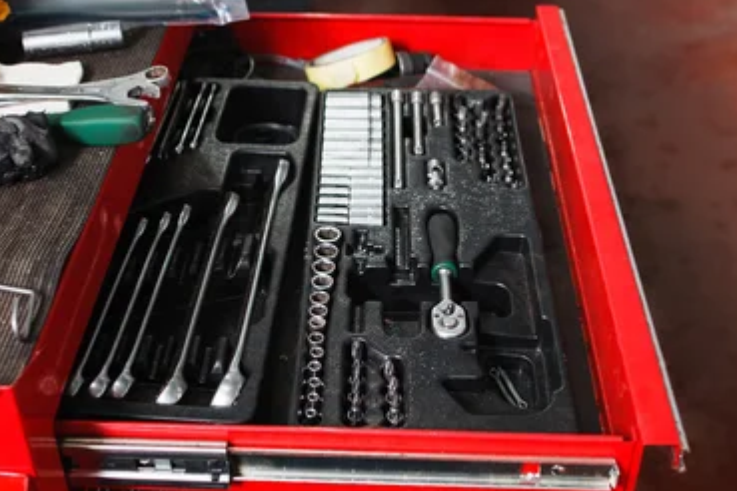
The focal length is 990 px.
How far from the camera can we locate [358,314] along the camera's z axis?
3.57ft

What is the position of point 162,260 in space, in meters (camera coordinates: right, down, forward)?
(-0.24, 0.02, 1.16)

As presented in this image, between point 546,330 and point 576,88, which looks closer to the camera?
point 546,330

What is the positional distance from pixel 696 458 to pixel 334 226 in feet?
3.50

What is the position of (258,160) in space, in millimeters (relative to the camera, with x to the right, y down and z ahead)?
(-143, -111, 1289)

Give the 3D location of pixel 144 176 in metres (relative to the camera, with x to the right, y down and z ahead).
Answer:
(-0.28, -0.09, 1.24)

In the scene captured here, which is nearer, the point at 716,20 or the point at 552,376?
the point at 552,376

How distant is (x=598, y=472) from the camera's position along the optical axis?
2.95 ft

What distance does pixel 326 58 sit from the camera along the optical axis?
1.54m

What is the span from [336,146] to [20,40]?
0.43m

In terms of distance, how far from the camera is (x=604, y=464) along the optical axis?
2.91 ft

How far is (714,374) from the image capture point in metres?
2.09

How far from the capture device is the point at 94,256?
0.97 metres

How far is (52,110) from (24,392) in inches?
16.9

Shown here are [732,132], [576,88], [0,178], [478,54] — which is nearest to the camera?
[0,178]

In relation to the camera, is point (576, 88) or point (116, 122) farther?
point (576, 88)

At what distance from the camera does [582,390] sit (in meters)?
1.03

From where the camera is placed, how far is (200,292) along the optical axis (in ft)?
3.55

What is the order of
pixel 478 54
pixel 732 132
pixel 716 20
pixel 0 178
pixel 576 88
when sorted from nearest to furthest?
pixel 0 178
pixel 576 88
pixel 478 54
pixel 732 132
pixel 716 20

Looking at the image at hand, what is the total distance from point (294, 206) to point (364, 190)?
0.10 m

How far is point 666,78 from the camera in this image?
3.09 meters

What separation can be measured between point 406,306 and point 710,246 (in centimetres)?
151

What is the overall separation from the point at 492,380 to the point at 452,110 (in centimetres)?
49
